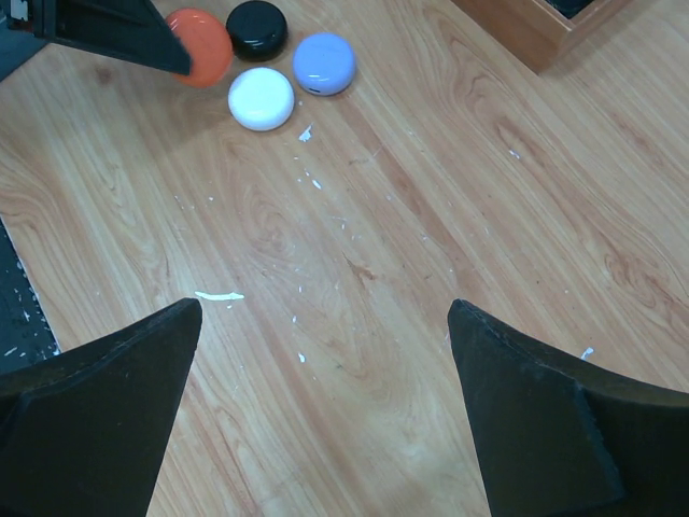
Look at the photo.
How far back from the lens is pixel (269, 442)?
[A] 52.0 centimetres
[B] 26.8 centimetres
[C] 100.9 centimetres
[D] 196.0 centimetres
=> B
depth of pixel (269, 414)
[A] 59.9 centimetres
[B] 18.3 centimetres
[C] 27.2 centimetres
[D] 40.4 centimetres
=> C
What distance is pixel (367, 285) from the camera at?
[A] 136.6 centimetres
[B] 29.3 centimetres
[C] 63.2 centimetres
=> B
At what distance from the camera does pixel (310, 184) appear?
[A] 14.6 centimetres
[B] 66.7 centimetres
[C] 31.2 centimetres
=> C
Work out how far pixel (533, 99) is from the camera's viewpoint.
[A] 68.2 centimetres
[B] 98.0 centimetres
[C] 47.4 centimetres
[D] 33.0 centimetres
=> D
Estimate, in the real 3D scene, the distance from pixel (310, 184) to pixel (367, 285).
[A] 6.1 centimetres
[B] 17.5 centimetres
[C] 12.3 centimetres
[D] 8.7 centimetres
=> D
